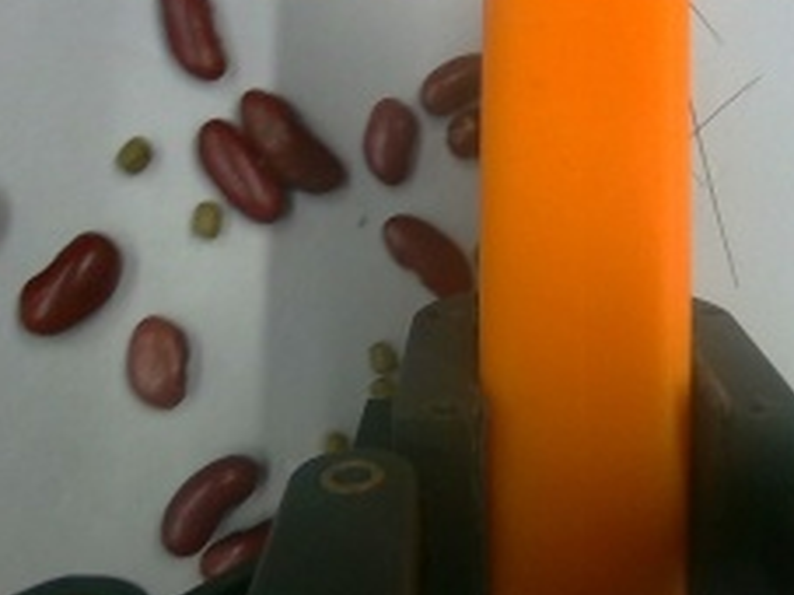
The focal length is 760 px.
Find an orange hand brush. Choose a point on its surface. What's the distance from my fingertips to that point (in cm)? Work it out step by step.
Where the fingertips would meet: at (569, 425), depth ≈ 11.2 cm
Orange hand brush: at (585, 159), depth ≈ 6.8 cm
Forward = object depth − fingertip depth = 6.8 − 11.2 = -4.4 cm
Right of the fingertips ≈ -0.2 cm
Down from the fingertips ≈ -2.7 cm
Straight-line distance = √(forward² + right² + down²) = √((-4.4)² + (-0.2)² + (-2.7)²) = 5.2 cm
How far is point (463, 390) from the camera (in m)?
0.07
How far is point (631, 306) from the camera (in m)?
0.07
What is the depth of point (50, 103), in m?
0.10
